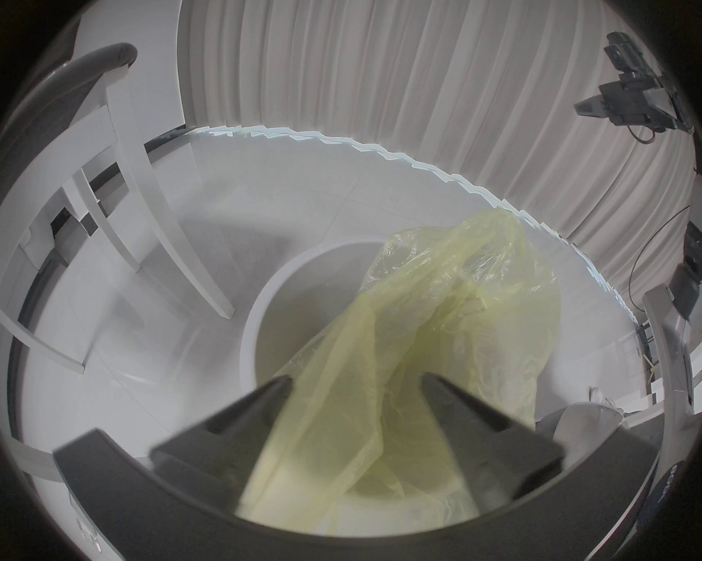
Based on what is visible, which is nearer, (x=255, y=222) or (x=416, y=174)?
(x=255, y=222)

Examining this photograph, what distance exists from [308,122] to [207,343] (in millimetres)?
1379

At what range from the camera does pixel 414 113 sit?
0.816 metres

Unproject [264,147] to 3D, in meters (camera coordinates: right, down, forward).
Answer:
(-0.516, -0.795, 0.907)

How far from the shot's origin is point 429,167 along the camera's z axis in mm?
1033

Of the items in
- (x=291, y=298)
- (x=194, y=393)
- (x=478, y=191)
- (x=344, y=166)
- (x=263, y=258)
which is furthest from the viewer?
(x=478, y=191)

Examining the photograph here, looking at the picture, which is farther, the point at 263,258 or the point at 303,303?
the point at 263,258

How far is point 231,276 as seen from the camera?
407 mm

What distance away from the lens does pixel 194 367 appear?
281mm

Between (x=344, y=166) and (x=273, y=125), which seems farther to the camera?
(x=273, y=125)

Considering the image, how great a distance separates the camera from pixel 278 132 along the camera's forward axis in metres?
1.079

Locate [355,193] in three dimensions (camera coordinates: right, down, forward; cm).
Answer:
(1.4, -34.0, 69.2)

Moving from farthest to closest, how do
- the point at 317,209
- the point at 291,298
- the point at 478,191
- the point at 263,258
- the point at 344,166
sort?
the point at 478,191 → the point at 344,166 → the point at 317,209 → the point at 263,258 → the point at 291,298

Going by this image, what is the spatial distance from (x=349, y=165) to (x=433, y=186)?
448 mm

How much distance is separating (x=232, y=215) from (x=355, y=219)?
40.0 cm

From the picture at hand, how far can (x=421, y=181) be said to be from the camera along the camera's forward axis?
0.889 metres

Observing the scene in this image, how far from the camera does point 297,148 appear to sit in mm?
930

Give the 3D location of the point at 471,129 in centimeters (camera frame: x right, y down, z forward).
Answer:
(67.2, -85.8, 77.0)

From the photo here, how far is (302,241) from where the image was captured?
0.503m

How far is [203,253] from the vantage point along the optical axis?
0.429 m

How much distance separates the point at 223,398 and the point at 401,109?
1.408 meters

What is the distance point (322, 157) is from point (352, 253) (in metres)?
0.932

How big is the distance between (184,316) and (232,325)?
0.127 meters
